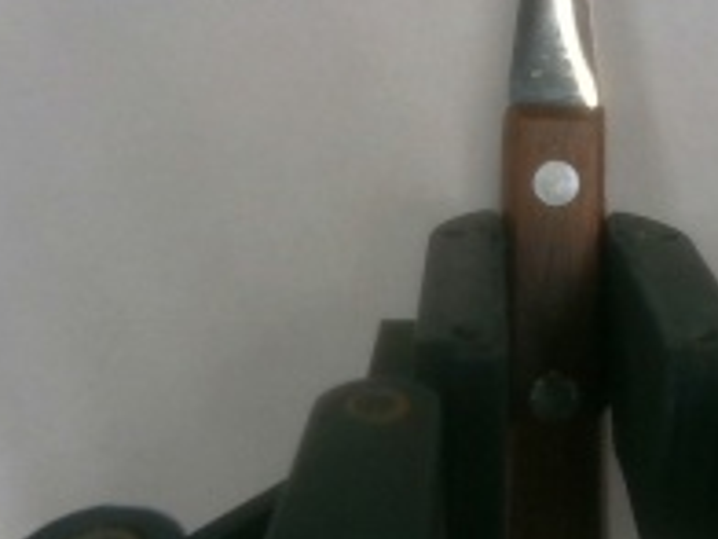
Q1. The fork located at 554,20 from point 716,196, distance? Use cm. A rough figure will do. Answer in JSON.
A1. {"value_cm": 4}

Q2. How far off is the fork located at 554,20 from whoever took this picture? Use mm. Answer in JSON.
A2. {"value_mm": 89}

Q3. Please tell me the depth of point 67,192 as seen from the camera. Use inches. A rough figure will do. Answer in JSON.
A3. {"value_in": 5}

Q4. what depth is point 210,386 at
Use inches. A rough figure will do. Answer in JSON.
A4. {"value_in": 5}

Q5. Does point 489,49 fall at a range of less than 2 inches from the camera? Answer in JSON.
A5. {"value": false}

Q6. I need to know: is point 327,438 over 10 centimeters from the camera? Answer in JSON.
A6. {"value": false}

